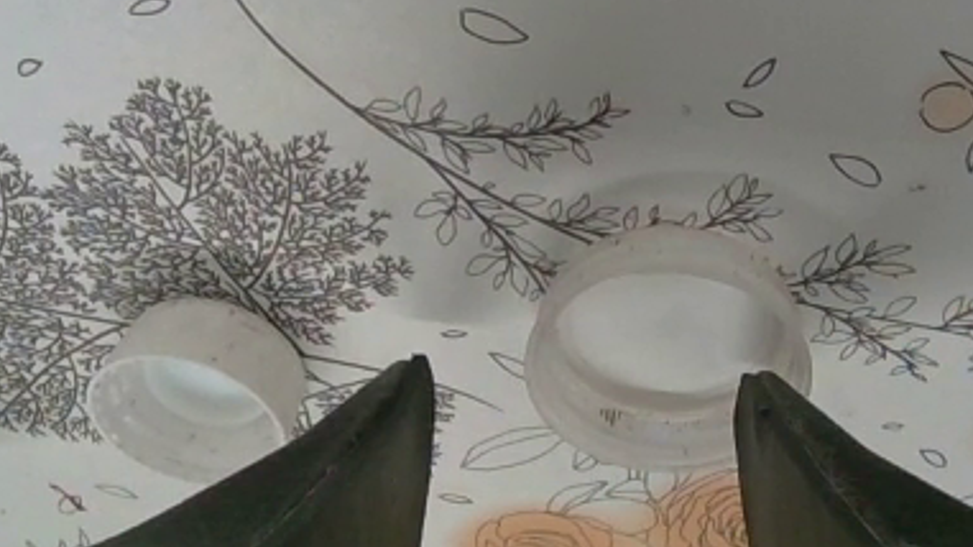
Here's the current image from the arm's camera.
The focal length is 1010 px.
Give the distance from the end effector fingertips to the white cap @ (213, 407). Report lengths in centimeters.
6.6 centimeters
